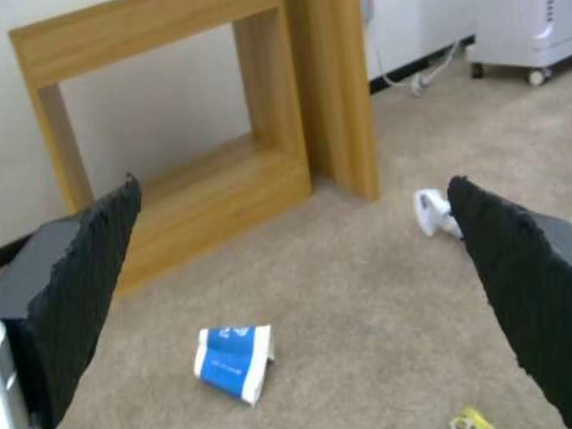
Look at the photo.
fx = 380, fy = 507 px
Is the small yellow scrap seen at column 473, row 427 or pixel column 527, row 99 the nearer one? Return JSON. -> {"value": "small yellow scrap seen at column 473, row 427"}
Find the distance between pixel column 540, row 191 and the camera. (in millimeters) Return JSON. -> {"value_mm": 805}
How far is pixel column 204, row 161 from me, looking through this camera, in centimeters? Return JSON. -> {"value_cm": 114.1}
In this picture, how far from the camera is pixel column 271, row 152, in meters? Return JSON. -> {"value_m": 1.079}
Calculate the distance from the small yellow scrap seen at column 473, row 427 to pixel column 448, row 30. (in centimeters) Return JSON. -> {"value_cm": 162.5}
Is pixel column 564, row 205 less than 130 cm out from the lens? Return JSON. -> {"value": true}
